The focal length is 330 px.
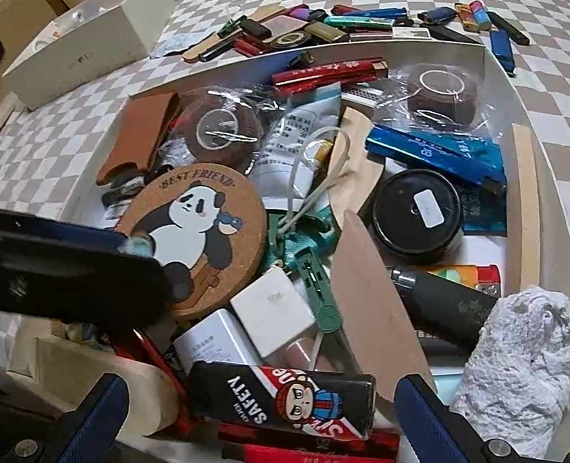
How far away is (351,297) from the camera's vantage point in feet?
0.461

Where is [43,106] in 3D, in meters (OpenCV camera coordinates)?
(-0.467, -0.272, 0.507)

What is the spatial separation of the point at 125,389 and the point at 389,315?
0.349 ft

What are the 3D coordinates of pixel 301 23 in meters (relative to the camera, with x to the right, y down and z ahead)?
(0.024, -0.261, 0.359)

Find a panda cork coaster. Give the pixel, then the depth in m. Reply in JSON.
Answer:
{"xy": [195, 231], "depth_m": 0.181}

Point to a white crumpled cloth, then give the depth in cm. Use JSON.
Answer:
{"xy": [515, 372], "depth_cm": 8.6}

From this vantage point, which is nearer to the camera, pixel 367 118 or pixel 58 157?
pixel 367 118

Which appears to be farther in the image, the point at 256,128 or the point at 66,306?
the point at 256,128

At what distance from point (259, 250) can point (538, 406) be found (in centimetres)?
14.5

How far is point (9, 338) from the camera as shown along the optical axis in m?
0.212

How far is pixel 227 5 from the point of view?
52.4 cm

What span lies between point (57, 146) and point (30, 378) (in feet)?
1.121

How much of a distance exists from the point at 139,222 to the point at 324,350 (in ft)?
0.438

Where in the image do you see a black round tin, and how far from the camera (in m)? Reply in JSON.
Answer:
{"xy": [418, 217], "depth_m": 0.157}

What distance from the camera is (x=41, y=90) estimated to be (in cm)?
49.1

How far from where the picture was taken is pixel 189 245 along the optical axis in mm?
178

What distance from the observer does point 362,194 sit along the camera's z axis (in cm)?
17.1

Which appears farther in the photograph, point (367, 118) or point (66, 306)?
point (367, 118)

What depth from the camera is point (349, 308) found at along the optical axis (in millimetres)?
139

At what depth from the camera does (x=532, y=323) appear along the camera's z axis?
88 mm

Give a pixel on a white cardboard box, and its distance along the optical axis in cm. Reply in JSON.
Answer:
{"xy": [98, 36], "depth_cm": 43.2}
